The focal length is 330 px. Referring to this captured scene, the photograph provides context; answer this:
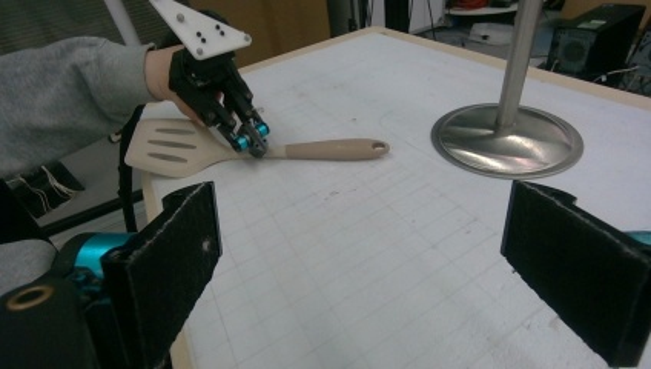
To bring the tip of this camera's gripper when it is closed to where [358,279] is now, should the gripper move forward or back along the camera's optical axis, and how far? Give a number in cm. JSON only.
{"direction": "forward", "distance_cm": 13.7}

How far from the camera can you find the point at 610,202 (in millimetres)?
271

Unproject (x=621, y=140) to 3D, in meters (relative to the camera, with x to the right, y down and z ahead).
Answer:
(0.293, -0.043, 0.329)

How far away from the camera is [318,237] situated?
28.8cm

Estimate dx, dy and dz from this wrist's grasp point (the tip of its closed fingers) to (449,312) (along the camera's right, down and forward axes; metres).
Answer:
(0.073, 0.078, 0.107)

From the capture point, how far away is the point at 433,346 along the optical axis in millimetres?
204

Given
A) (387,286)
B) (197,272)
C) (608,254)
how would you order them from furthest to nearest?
(387,286), (197,272), (608,254)

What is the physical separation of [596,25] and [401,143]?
1.549m

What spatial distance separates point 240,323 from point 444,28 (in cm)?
302.3

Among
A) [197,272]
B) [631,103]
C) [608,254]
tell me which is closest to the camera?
[608,254]

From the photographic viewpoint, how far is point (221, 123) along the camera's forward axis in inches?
14.07

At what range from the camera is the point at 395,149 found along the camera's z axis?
1.220 ft

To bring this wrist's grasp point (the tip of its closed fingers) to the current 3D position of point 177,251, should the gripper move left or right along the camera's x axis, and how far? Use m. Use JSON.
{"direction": "left", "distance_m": 0.042}

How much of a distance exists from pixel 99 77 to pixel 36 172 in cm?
163.3

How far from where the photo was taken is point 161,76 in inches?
14.77

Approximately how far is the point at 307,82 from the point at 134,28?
216.3 centimetres

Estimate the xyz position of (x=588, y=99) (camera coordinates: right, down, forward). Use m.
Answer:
(0.316, -0.101, 0.397)

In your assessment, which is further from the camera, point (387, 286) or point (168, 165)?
point (168, 165)

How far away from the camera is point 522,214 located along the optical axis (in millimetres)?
89

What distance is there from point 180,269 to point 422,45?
65.3 centimetres

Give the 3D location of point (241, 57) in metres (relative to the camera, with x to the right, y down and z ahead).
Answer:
(-0.500, -0.755, 1.996)

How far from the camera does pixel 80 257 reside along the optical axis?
67 millimetres

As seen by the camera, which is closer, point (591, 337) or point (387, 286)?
point (591, 337)

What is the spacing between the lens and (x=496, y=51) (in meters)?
2.251

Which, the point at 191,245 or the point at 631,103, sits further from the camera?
the point at 631,103

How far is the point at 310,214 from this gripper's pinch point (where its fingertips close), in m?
0.201

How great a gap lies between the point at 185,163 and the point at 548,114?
0.424 metres
